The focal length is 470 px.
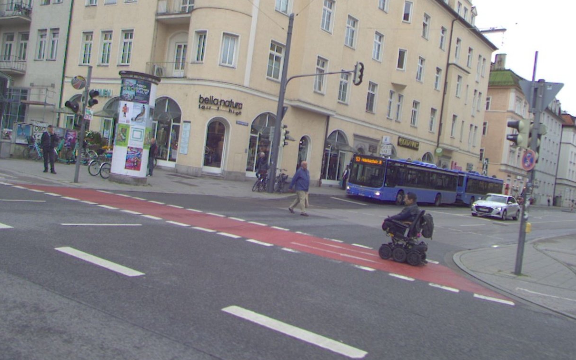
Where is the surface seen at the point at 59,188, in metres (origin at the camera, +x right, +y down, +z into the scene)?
(-6.73, 0.23, 13.76)

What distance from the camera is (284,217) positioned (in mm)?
14227

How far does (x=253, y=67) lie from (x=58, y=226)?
19784 mm

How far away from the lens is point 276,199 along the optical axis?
2184 centimetres

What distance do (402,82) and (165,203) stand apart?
2912cm

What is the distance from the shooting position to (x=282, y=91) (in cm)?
2318

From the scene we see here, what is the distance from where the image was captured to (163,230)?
9.14 meters

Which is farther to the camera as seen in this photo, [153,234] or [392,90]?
[392,90]

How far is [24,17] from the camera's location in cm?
3440

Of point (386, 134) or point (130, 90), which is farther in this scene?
point (386, 134)

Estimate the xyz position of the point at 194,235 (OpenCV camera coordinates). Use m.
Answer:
(-1.76, 1.02, 8.89)

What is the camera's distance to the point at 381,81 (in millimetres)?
36872

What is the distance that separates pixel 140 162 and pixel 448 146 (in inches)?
1402

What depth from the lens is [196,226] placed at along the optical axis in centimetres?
1002

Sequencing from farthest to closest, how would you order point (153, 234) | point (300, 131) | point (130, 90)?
1. point (300, 131)
2. point (130, 90)
3. point (153, 234)

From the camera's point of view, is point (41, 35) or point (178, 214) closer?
point (178, 214)

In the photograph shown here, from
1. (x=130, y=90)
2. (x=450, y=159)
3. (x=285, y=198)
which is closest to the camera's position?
(x=130, y=90)

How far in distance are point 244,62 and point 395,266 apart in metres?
19.3

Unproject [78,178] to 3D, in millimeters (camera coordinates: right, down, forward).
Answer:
(-7131, -55, 15923)

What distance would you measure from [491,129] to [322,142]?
40.7 metres

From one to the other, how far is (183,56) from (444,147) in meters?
28.9

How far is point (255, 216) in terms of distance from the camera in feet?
43.2

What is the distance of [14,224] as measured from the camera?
25.1 feet
